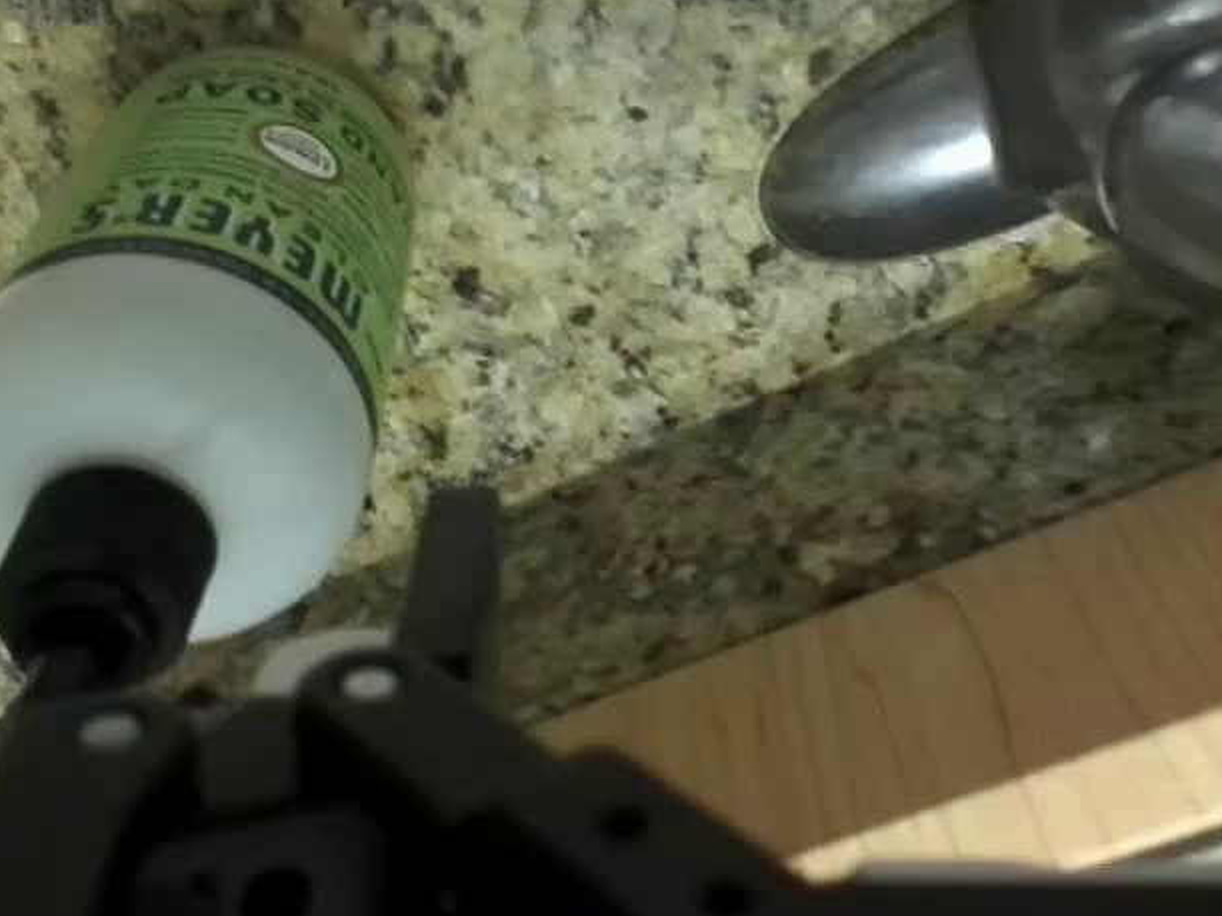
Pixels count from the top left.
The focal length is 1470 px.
Horizontal move in the image needed to bring the tap to the soap bottle: left.
Considering only the image's vertical axis, the way the soap bottle lies from the tap is down.
